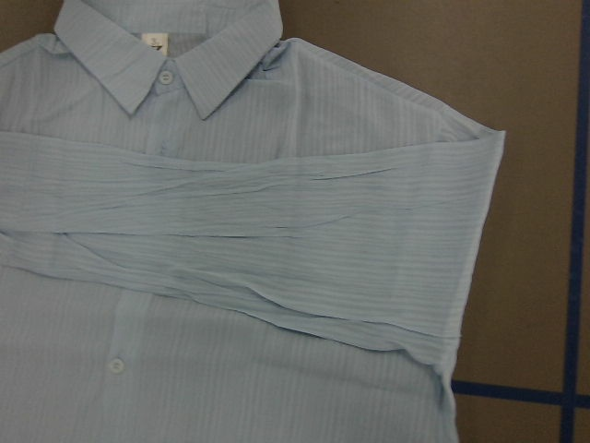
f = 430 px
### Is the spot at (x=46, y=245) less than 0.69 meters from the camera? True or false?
True

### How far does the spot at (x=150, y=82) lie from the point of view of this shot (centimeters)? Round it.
Around 39 centimeters

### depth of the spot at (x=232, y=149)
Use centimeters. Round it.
Around 38 centimeters

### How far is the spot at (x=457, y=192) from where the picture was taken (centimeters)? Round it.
Around 34 centimeters

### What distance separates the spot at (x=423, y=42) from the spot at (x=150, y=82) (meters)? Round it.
Around 0.25 meters

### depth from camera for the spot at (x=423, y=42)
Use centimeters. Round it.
Around 37 centimeters

